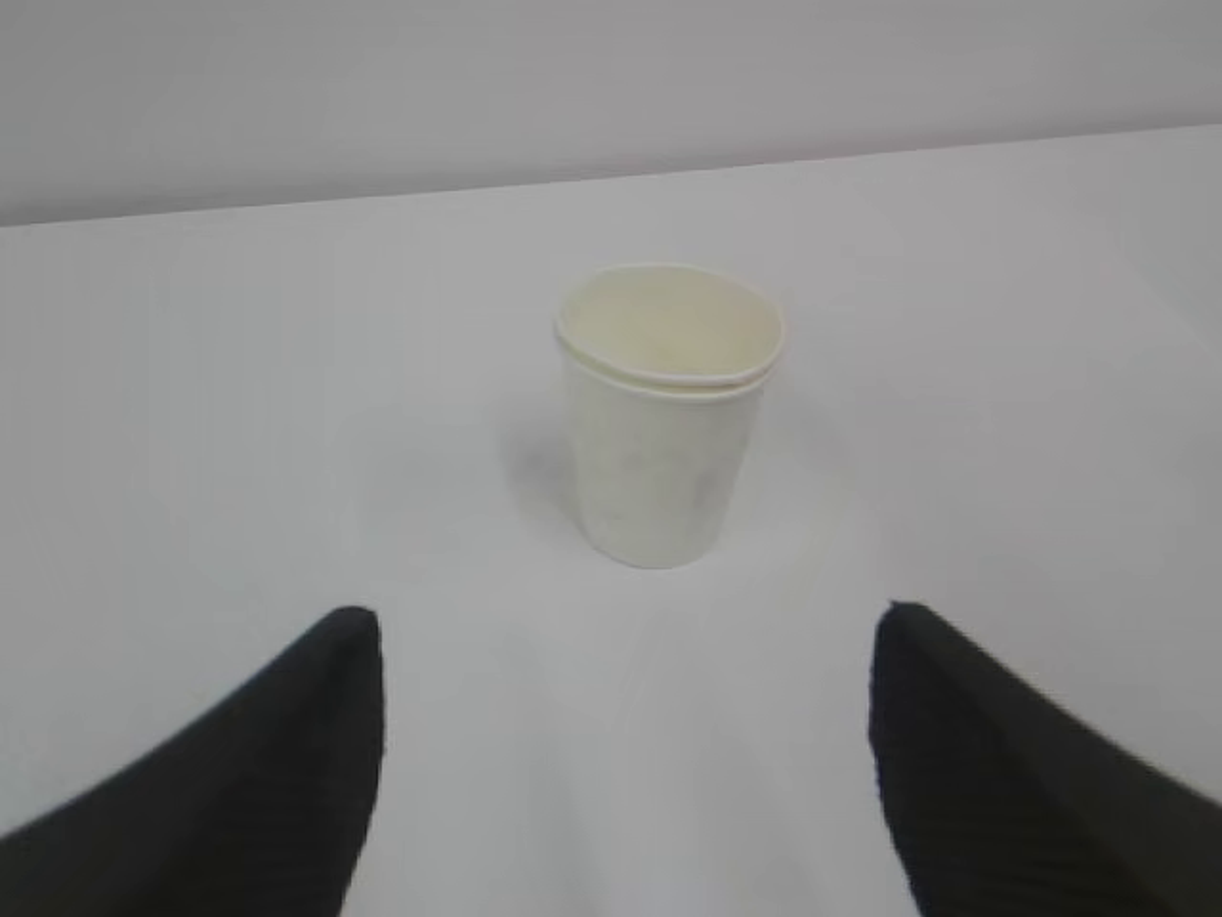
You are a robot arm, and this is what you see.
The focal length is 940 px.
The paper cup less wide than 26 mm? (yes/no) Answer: no
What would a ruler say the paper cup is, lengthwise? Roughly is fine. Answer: 104 mm
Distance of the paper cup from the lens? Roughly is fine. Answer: 336 mm
